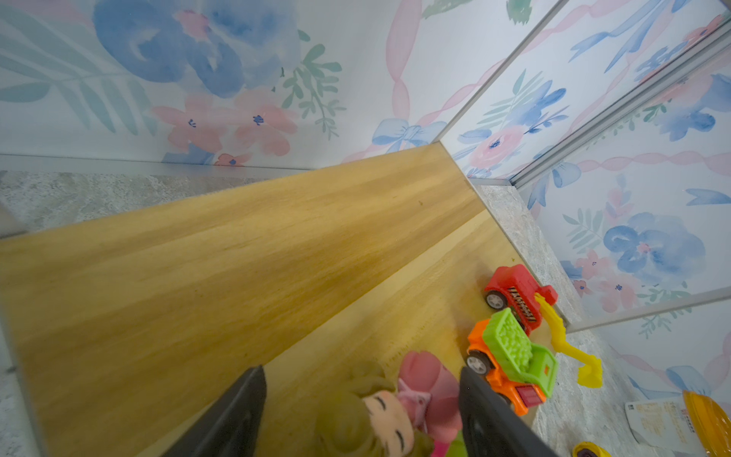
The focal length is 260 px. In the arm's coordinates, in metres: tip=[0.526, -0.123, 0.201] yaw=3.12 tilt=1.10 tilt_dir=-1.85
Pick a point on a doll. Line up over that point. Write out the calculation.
Doll: pixel (364, 425)
Where the gripper would land: (333, 387)
Offset right in the image ≈ 0.003 m
Offset up in the image ≈ -0.013 m
Image right, in the arm's axes = (cos(yaw), sin(yaw)) = (cos(3.12), sin(3.12)) = (-1.000, 0.022)
Image up, in the arm's axes = (-sin(yaw), cos(yaw)) = (-0.022, -1.000)
Move = offset right × image right + offset up × image up = 0.003 × (-1.000, 0.022) + (-0.013) × (-0.022, -1.000) = (-0.003, 0.013) m
Goal = tip + move = (0.526, -0.123) + (-0.003, 0.013) = (0.523, -0.110) m
Length of the move = √((-0.003)² + 0.013²) = 0.013 m
Lined up already (within 0.02 m)? 0.013 < 0.02, so yes
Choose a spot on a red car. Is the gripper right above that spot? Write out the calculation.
Red car: pixel (511, 289)
Where the gripper would land: (333, 387)
Offset right in the image ≈ 0.122 m
Offset up in the image ≈ 0.055 m
Image right, in the arm's axes = (cos(yaw), sin(yaw)) = (cos(3.12), sin(3.12)) = (-1.000, 0.022)
Image up, in the arm's axes = (-sin(yaw), cos(yaw)) = (-0.022, -1.000)
Move = offset right × image right + offset up × image up = 0.122 × (-1.000, 0.022) + 0.055 × (-0.022, -1.000) = (-0.123, -0.052) m
Goal = tip + move = (0.526, -0.123) + (-0.123, -0.052) = (0.403, -0.175) m
Length of the move = √((-0.123)² + (-0.052)²) = 0.134 m
Lined up (within 0.02 m)? 0.134 ≥ 0.02, so no
